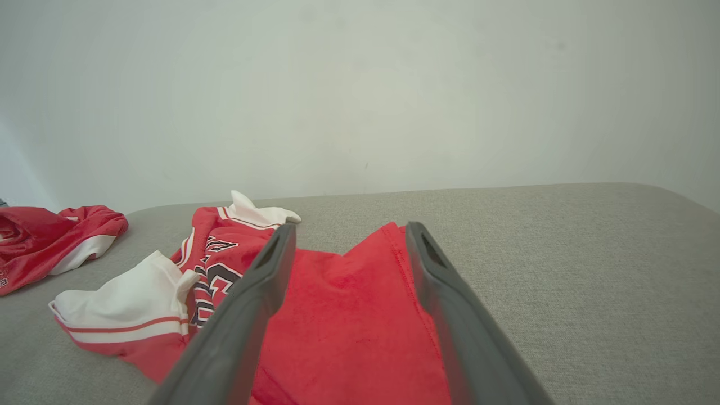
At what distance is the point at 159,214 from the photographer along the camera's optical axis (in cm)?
53.9

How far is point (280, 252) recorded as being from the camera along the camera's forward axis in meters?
0.095

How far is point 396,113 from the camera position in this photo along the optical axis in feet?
1.933

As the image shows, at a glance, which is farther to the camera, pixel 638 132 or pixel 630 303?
pixel 638 132

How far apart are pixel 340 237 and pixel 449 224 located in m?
0.141

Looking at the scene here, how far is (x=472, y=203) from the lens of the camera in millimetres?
398

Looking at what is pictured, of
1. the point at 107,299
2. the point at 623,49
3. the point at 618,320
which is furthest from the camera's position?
the point at 623,49

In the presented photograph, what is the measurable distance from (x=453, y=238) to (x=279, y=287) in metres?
0.268

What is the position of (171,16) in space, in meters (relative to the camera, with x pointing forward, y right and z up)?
(0.581, -0.425, 0.466)

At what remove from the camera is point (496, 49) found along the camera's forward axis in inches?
19.87

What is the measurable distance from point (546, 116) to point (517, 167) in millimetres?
111

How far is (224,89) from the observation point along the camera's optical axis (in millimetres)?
635

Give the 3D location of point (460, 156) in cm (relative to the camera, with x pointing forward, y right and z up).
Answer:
(60.3, 21.9, 15.2)

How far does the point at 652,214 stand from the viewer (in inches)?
12.77

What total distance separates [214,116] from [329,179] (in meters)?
0.325

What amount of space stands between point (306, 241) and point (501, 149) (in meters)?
0.471

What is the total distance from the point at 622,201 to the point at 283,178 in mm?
667

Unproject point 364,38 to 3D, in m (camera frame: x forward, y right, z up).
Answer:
(0.537, 0.005, 0.371)

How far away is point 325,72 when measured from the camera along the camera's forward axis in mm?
579

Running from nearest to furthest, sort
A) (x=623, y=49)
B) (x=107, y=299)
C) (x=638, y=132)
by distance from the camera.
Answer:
(x=107, y=299) < (x=623, y=49) < (x=638, y=132)

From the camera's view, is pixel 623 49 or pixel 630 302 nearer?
pixel 630 302

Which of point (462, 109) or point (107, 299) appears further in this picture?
point (462, 109)

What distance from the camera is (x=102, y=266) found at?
0.378 m
